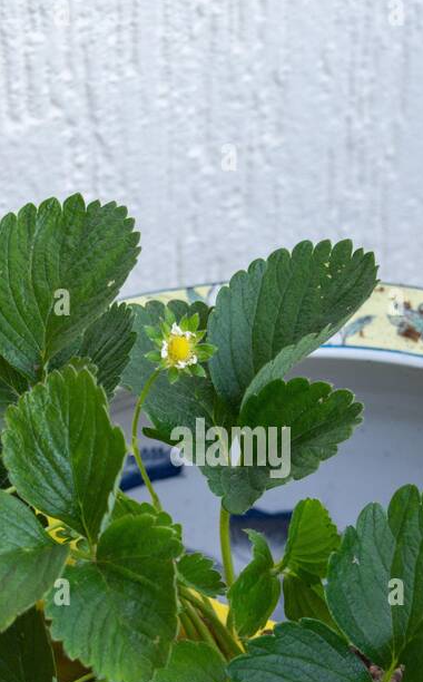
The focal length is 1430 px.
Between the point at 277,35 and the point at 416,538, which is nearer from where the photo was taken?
the point at 416,538

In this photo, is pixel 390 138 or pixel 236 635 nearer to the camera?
pixel 236 635

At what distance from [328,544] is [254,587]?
3 cm

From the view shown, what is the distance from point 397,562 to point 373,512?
0.07 ft

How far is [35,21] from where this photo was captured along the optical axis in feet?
2.87

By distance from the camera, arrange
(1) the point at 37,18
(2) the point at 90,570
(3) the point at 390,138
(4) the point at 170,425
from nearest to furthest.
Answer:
(2) the point at 90,570, (4) the point at 170,425, (1) the point at 37,18, (3) the point at 390,138

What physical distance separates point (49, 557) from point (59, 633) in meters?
0.03

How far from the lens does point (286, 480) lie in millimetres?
537

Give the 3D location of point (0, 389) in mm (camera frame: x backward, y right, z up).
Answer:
(-572, -84, -19)

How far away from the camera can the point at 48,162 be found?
94 centimetres

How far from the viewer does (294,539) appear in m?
0.56

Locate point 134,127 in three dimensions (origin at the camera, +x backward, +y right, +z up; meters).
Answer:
(-0.97, -0.05, 0.14)

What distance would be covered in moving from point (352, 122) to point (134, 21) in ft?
0.74

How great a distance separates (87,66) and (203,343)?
1.38 feet

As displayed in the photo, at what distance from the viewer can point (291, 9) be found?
0.99 meters

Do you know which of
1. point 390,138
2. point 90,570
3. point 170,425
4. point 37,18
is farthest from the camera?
point 390,138

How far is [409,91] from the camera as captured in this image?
1105 millimetres

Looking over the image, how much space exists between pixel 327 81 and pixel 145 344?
492 millimetres

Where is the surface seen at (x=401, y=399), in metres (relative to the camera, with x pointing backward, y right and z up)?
(-0.76, 0.10, -0.03)

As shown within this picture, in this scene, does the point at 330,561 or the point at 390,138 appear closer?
the point at 330,561

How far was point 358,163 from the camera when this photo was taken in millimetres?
1114

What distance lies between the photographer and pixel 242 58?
3.25ft

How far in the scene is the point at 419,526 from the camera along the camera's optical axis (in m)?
0.52
